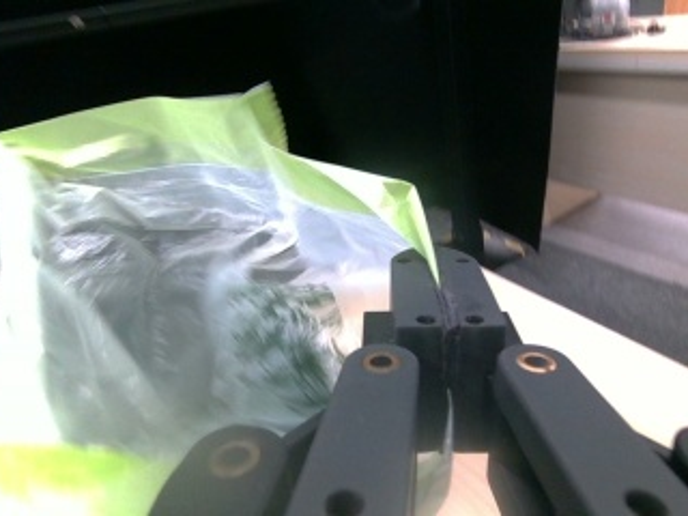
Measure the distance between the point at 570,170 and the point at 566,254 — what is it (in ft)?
1.069

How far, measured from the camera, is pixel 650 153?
1.392 m

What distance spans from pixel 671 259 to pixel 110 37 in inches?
73.02

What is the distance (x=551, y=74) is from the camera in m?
1.226

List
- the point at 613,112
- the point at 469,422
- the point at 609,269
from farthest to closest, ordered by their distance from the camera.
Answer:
the point at 609,269 > the point at 613,112 > the point at 469,422

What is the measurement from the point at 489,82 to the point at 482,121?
13.4 centimetres

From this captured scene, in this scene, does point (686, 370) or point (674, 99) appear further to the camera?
point (674, 99)

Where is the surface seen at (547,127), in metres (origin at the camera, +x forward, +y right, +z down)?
(1.314, 0.596, -0.382)

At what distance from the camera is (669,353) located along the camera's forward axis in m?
1.235

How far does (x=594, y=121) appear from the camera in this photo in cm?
151.4

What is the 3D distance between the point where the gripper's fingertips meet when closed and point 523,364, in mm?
42

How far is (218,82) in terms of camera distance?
1269 mm

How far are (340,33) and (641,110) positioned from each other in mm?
956

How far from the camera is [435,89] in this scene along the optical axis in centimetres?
162.5

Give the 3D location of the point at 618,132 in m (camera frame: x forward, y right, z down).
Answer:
(1.456, 0.905, -0.416)

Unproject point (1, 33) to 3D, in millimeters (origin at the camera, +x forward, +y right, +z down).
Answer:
(997, -681, -450)

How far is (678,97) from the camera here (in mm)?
1254

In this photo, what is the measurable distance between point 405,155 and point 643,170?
0.805 m

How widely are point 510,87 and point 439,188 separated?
21.93 inches

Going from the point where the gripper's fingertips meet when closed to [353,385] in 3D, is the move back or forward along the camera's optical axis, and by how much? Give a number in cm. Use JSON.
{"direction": "back", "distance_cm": 4.5}

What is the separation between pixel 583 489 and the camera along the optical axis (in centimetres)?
4.7

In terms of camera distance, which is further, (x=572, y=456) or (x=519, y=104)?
(x=519, y=104)

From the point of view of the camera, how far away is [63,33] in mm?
1040

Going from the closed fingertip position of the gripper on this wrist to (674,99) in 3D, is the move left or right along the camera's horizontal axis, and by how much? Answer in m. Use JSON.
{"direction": "right", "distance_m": 0.940}

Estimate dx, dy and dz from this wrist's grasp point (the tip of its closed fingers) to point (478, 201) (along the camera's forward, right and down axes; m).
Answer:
(1.600, 0.486, -0.220)

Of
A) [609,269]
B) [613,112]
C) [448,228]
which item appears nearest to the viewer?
[613,112]

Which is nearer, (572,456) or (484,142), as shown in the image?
(572,456)
